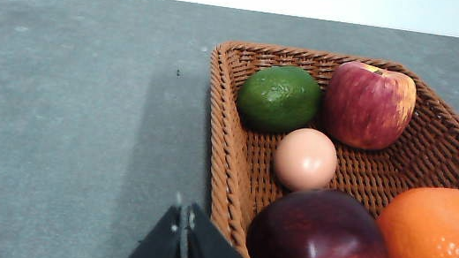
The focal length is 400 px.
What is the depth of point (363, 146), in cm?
34.0
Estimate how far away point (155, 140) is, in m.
0.36
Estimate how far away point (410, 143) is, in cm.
34.4
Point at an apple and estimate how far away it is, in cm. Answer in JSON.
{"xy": [369, 101], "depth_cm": 32.0}
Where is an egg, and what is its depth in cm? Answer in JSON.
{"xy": [304, 164], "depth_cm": 27.7}
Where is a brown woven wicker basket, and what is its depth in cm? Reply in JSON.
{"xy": [422, 158], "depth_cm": 32.4}
